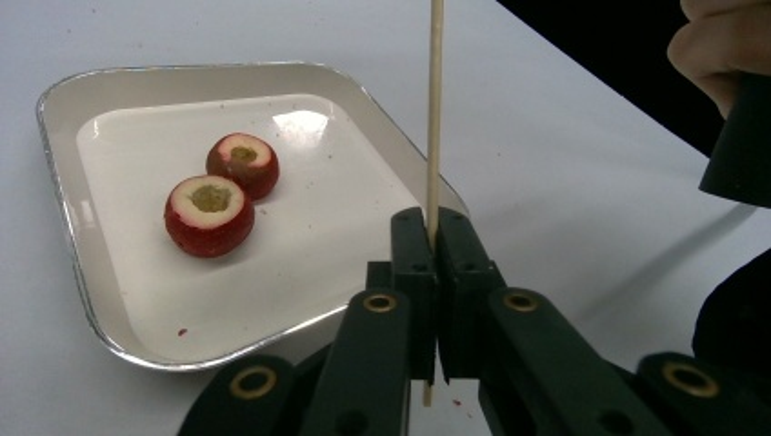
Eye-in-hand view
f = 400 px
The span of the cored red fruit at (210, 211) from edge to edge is 0.030 m.
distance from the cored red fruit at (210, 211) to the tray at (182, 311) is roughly 0.036 m
